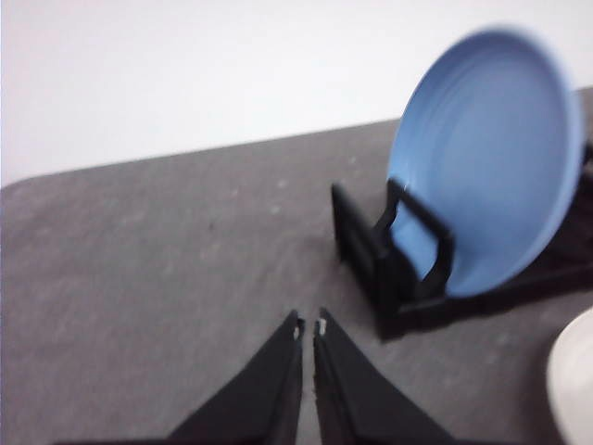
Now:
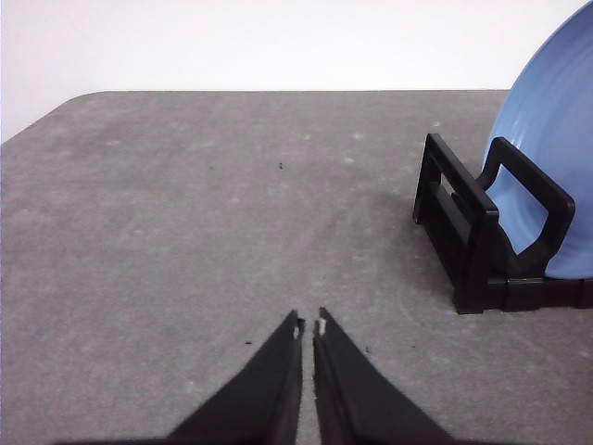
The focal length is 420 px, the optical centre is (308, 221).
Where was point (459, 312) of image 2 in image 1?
[382, 342]
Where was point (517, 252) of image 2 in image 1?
[421, 278]
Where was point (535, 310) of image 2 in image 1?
[446, 326]
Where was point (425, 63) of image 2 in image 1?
[336, 104]
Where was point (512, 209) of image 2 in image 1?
[415, 238]
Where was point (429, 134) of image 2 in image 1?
[334, 184]
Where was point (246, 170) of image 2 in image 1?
[179, 236]
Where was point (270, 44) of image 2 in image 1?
[188, 108]
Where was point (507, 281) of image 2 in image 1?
[415, 306]
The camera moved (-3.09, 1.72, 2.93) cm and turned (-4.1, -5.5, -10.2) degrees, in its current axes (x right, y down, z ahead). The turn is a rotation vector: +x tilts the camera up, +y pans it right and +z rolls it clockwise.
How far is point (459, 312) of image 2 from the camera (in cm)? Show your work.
Match in image 1: (382, 342)
Lens distortion: small
Without the rotation = (382, 342) rotated by (4.1, 5.5, 10.2) degrees = (402, 327)
Shift in x = 402 - 459 = -57 px
Pixels from centre = 402 - 308 = 94 px
Depth = (focal length × move right - pixels from centre × move ahead) / shift = (420 × (-3.09) - 94 × 2.93) / (-57) = (-1297.8 - 275.42) / (-57) = -1573.22 / (-57) = 27.6 cm
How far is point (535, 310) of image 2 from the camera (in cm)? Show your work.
Match in image 1: (446, 326)
Lens distortion: small
Without the rotation = (446, 326) rotated by (4.1, 5.5, 10.2) degrees = (470, 324)
Shift in x = 470 - 535 = -65 px
Pixels from centre = 470 - 308 = 162 px
Depth = (focal length × move right - pixels from centre × move ahead) / shift = (420 × (-3.09) - 162 × 2.93) / (-65) = (-1297.8 - 474.66) / (-65) = -1772.46 / (-65) = 27.3 cm
